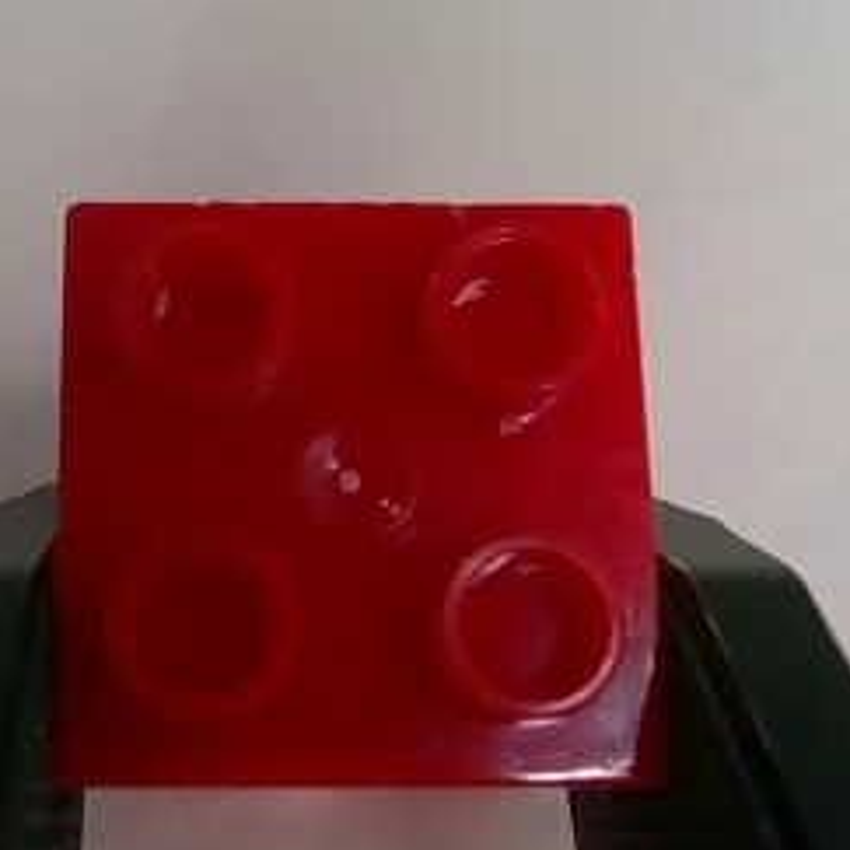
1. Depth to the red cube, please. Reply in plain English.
It's about 7.5 cm away.
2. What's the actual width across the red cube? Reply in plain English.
The red cube: about 3.2 cm.
